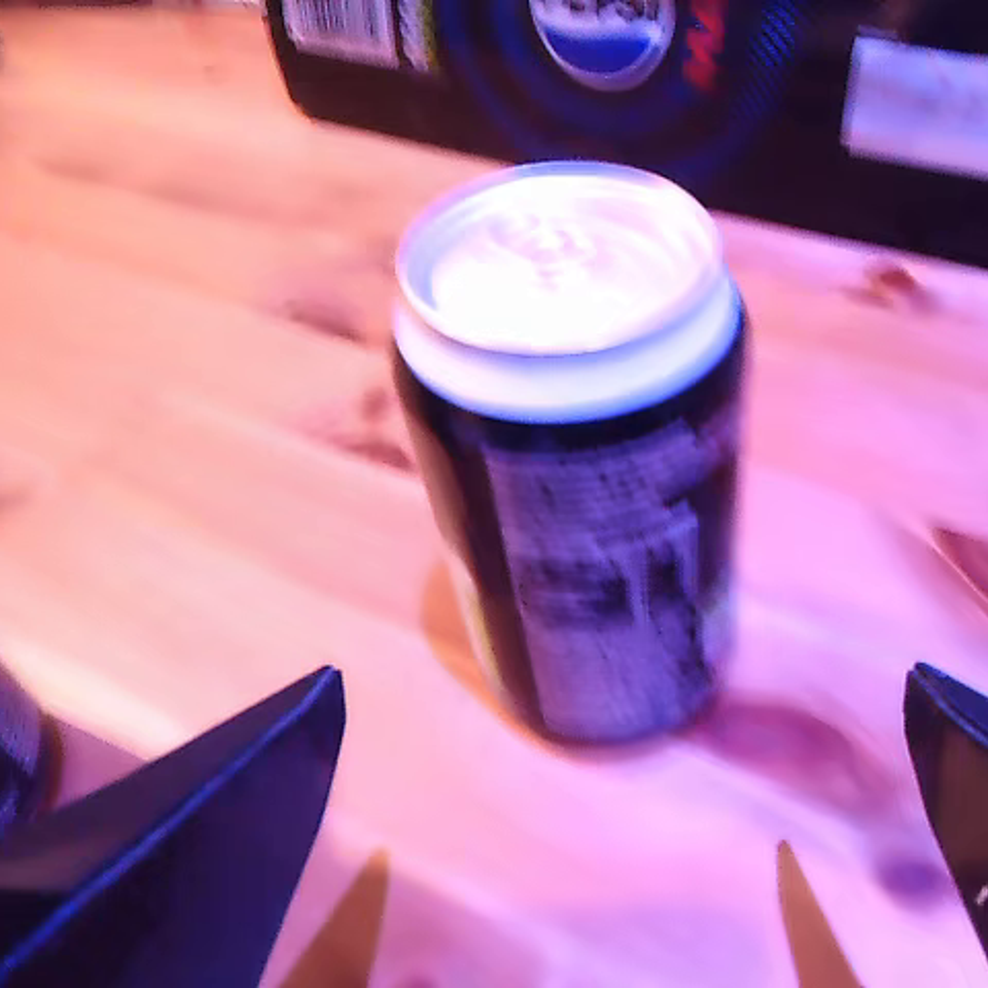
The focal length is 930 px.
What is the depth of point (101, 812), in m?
0.089
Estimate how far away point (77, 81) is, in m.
0.516
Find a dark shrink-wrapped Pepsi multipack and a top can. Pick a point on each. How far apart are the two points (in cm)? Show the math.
Dark shrink-wrapped Pepsi multipack: pixel (974, 132), depth ≈ 30.8 cm
Top can: pixel (558, 258), depth ≈ 15.5 cm
Difference across the image ≈ 15.1 cm
Depth difference = 30.8 - 15.5 = 15.3 cm
Distance = √(difference across the image² + depth difference²) = √(15.1² + 15.3²) = 21.5 cm
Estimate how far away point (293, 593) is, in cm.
25.7
